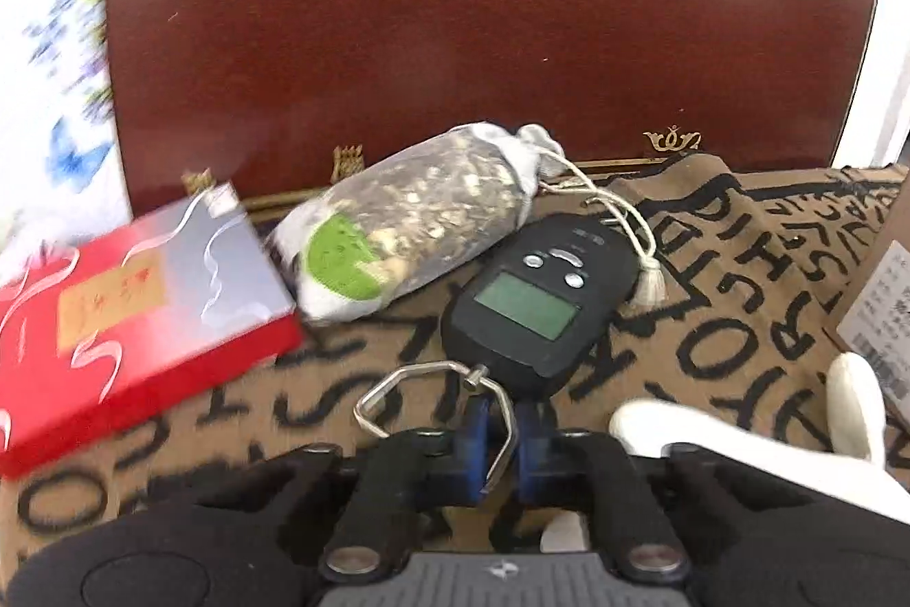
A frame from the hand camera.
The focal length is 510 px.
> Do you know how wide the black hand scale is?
Something like 1.8 inches.
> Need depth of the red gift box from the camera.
Close to 5.8 inches.
